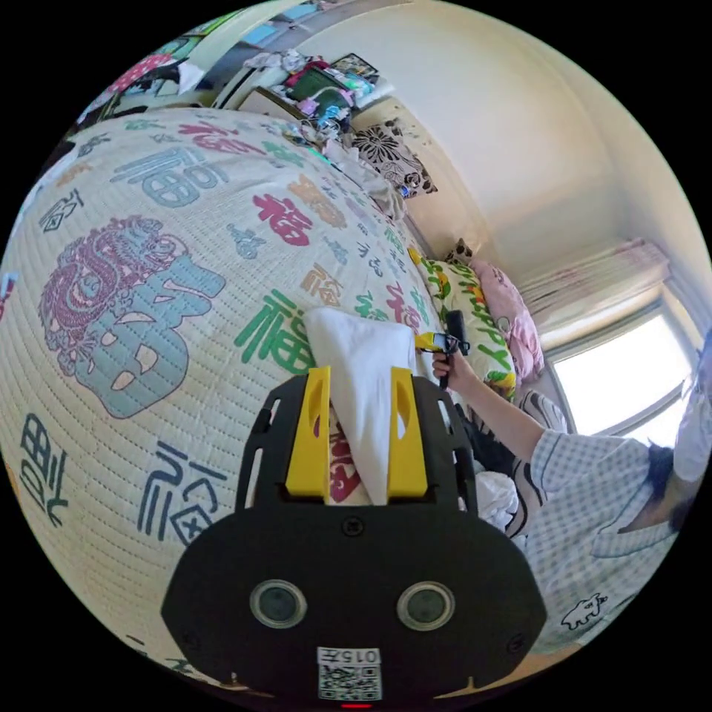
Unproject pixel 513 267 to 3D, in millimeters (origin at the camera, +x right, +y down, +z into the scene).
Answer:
(1546, -954, 1622)

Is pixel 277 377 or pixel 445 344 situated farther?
pixel 445 344

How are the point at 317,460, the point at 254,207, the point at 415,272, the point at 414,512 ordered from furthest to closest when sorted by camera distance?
the point at 415,272, the point at 254,207, the point at 317,460, the point at 414,512

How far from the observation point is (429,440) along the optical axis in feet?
0.251

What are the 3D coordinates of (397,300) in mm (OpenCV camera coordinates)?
(108, -175, 574)

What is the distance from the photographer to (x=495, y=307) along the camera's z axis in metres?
1.021

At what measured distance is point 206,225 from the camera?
18.1 centimetres

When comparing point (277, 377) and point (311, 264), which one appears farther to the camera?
point (311, 264)

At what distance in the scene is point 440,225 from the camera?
1485mm

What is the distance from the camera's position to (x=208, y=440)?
0.444 ft

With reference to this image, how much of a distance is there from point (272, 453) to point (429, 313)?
2.915 feet

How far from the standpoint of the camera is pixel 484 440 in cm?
67.2

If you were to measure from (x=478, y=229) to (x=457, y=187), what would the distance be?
0.433 meters

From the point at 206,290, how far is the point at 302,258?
7.18 inches

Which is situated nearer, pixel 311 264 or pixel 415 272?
pixel 311 264

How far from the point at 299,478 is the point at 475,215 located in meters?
2.145

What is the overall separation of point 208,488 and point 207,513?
0.070ft

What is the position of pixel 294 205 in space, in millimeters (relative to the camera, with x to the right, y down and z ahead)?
(-136, -321, 343)

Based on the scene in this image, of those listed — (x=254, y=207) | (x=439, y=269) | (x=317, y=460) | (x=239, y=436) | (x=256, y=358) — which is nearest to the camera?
(x=317, y=460)

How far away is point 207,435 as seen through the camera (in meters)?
0.136

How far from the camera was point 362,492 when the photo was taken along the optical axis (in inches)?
9.31

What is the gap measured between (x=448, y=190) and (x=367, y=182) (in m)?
0.912

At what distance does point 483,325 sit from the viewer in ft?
3.147
